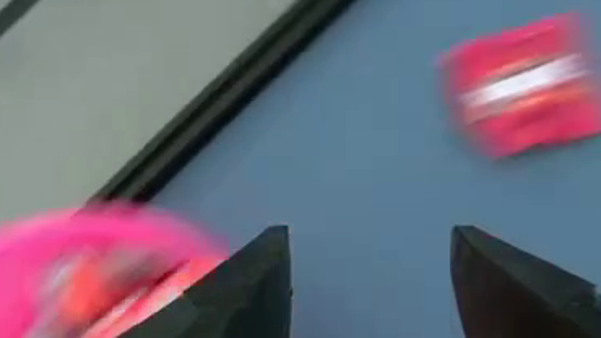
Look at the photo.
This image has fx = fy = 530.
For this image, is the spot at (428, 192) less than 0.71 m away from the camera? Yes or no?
yes

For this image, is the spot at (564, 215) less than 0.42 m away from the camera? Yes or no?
yes

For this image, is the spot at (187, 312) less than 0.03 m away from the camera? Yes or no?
no

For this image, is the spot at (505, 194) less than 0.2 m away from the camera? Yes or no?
no

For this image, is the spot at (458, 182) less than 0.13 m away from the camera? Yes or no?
no

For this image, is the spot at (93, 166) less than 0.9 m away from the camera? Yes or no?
no

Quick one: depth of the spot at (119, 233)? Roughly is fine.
0.21 m

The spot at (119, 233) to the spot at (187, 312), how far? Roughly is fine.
0.15 m

